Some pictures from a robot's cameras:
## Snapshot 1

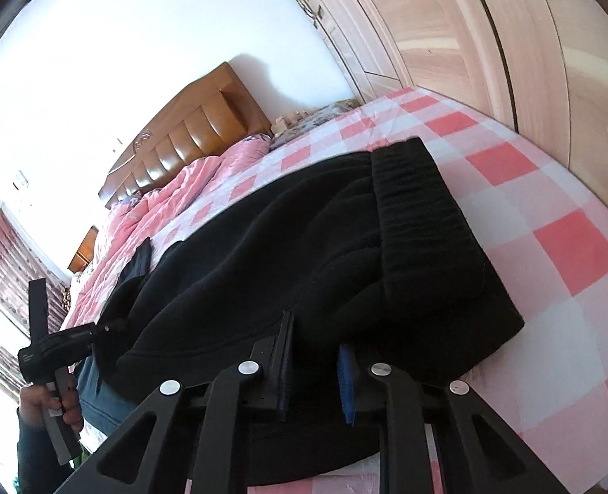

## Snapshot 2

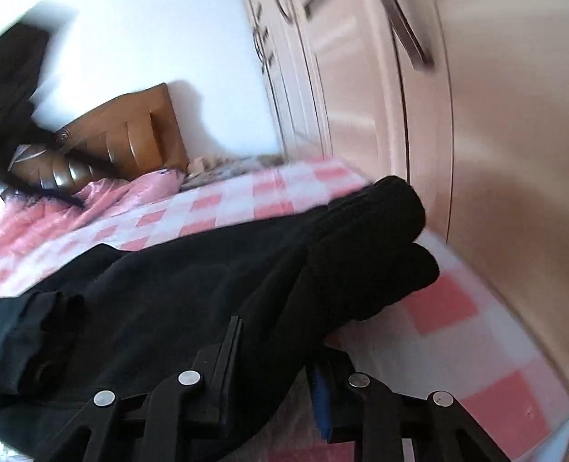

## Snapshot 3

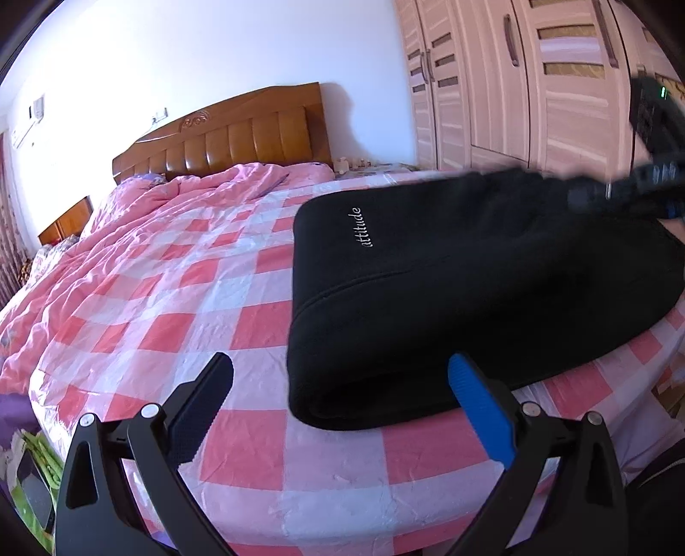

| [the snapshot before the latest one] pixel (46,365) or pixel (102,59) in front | Pixel (46,365) |
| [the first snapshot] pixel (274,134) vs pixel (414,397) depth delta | 156.5 centimeters |
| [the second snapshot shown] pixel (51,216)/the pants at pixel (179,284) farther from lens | Pixel (51,216) |
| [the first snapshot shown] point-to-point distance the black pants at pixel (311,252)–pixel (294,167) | 23.8 centimeters |
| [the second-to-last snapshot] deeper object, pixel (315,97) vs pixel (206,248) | Pixel (315,97) |
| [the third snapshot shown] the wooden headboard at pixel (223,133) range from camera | 145.2 centimeters |
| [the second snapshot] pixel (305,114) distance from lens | 86.1 centimeters |
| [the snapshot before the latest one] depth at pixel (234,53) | 154.5 centimeters |
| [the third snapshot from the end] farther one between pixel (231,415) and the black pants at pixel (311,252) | The black pants at pixel (311,252) |
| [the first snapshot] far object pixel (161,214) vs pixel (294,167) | Pixel (161,214) |
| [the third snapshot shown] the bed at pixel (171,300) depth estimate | 28.1 centimeters |
